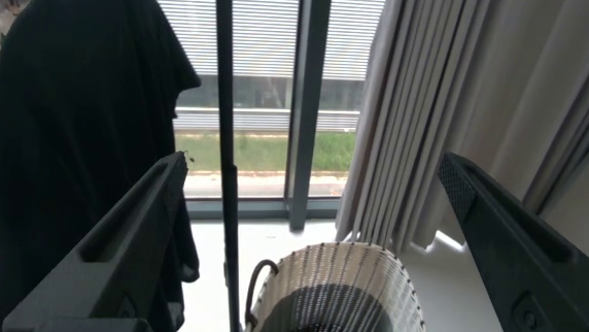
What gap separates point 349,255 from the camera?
85.6cm

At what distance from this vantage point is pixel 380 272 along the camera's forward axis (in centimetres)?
85.6

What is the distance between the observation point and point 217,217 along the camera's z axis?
5.032 ft

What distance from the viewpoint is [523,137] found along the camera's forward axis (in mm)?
1311

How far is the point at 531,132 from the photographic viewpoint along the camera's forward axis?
4.277ft

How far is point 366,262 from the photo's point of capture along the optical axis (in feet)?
2.821

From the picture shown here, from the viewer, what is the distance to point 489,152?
1.375m

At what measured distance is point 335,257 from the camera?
33.73 inches

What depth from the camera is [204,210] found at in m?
1.522
